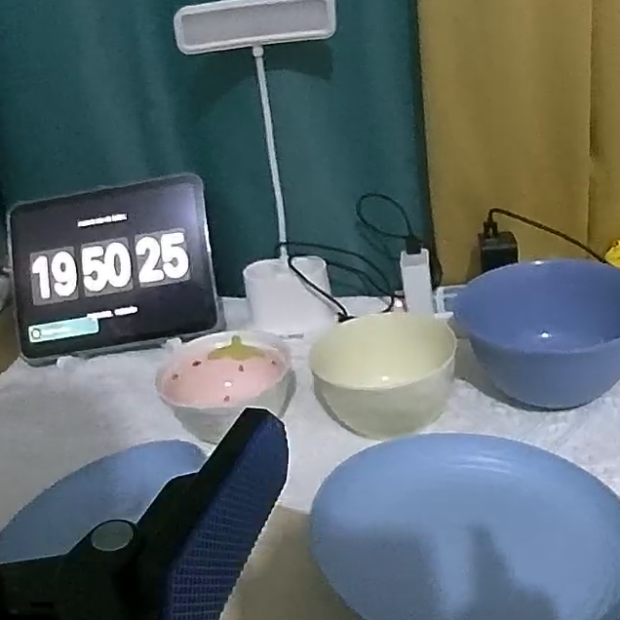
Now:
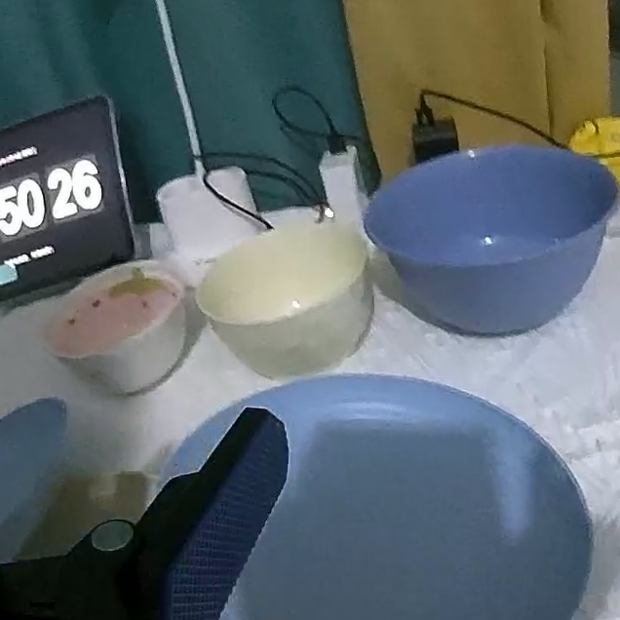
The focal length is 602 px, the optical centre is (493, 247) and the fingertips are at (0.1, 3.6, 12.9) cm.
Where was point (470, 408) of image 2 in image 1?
[547, 459]
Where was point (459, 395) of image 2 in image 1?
[531, 448]
